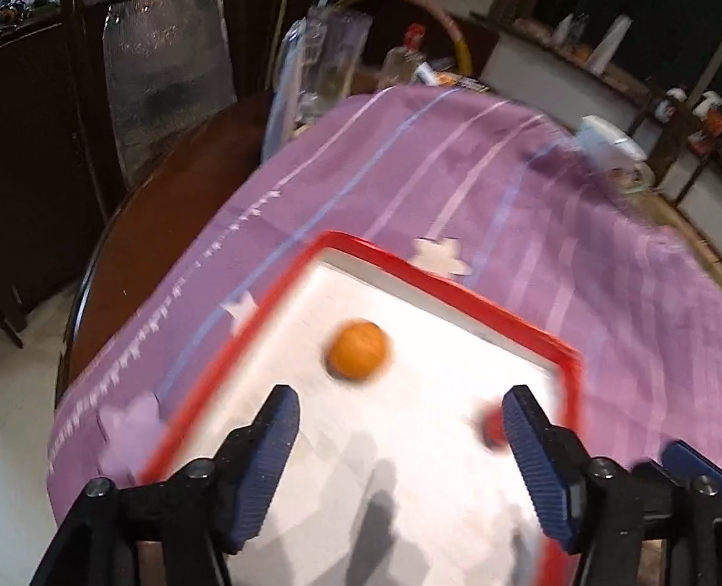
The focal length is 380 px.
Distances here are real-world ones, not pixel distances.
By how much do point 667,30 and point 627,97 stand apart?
1.298 ft

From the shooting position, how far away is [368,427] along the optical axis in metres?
0.205

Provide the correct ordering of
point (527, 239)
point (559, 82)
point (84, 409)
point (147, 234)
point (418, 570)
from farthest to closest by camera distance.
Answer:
point (559, 82) > point (527, 239) > point (147, 234) > point (84, 409) > point (418, 570)

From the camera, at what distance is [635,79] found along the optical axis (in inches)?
42.96

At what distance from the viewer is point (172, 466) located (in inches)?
6.23

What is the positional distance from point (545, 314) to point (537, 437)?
238 millimetres

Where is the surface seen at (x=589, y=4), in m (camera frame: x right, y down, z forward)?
(0.890, -1.193, 1.009)

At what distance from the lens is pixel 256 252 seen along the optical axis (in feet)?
0.876

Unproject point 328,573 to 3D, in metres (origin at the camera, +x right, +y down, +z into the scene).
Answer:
(-0.020, 0.137, 0.150)

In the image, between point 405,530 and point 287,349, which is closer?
point 405,530

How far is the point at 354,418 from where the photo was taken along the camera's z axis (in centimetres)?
20.7

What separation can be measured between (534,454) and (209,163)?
0.396 metres

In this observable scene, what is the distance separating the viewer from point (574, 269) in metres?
0.339

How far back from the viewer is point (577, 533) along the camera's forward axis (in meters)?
0.057

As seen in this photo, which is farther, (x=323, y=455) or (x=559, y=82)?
(x=559, y=82)

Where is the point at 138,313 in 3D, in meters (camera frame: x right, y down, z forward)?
(-0.157, 0.014, 0.236)

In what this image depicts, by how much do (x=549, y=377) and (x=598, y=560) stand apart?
231 mm

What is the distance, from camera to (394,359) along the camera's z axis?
0.777 feet

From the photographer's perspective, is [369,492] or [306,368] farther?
[306,368]

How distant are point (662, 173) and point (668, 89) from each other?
0.399 m

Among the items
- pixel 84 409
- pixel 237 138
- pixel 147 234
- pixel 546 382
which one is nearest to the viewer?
pixel 84 409

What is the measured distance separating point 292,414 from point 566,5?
1.767 meters

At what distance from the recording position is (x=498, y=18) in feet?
3.857
